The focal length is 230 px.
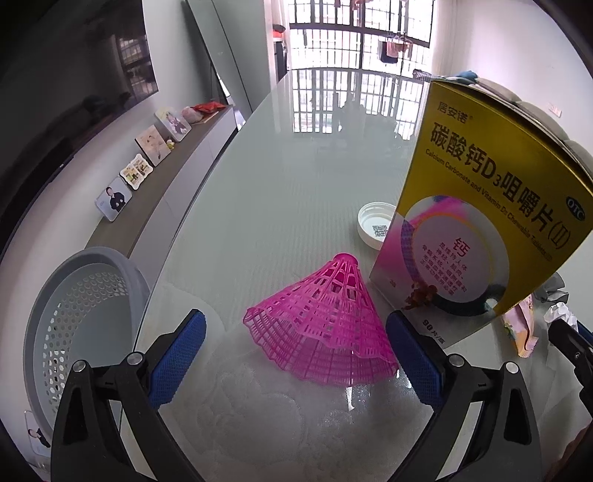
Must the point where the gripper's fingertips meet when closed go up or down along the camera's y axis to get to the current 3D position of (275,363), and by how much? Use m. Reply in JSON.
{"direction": "down", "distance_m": 0.028}

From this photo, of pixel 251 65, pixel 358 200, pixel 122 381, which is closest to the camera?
pixel 122 381

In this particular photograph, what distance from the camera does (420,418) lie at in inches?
3.32

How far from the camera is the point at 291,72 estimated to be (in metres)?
0.614

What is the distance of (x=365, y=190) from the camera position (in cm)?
19.4

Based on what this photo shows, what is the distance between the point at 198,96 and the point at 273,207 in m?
1.867

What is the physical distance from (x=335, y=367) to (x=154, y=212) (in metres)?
0.884

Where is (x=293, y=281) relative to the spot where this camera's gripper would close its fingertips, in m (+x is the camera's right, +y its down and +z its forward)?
(-0.002, -0.014, 0.011)

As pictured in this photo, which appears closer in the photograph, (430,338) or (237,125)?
(430,338)

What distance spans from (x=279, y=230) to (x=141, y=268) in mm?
756

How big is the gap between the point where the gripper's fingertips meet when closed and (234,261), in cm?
5.4

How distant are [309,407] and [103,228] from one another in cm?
101.2

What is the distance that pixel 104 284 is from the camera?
0.756ft

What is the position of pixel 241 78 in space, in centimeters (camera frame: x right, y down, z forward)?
(-50.8, -154.5, 160.5)

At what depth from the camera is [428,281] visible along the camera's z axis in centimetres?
8.8

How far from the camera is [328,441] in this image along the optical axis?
0.273ft

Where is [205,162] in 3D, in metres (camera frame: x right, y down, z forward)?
(-0.523, -0.490, 1.163)

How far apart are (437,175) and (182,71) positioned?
1.819 meters

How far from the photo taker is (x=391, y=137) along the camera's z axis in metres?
0.267

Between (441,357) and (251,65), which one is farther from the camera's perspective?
(251,65)

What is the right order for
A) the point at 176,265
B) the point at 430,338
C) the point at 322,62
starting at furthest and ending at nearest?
1. the point at 322,62
2. the point at 176,265
3. the point at 430,338

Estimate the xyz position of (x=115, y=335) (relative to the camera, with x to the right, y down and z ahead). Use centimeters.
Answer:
(-30.9, 14.9, 27.4)

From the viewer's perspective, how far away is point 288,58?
2352 mm

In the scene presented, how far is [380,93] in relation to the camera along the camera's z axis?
43.2cm

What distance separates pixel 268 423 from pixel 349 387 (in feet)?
0.152

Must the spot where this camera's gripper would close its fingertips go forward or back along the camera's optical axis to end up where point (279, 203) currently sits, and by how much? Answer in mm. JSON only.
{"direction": "forward", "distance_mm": 56}

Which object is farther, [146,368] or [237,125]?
[237,125]
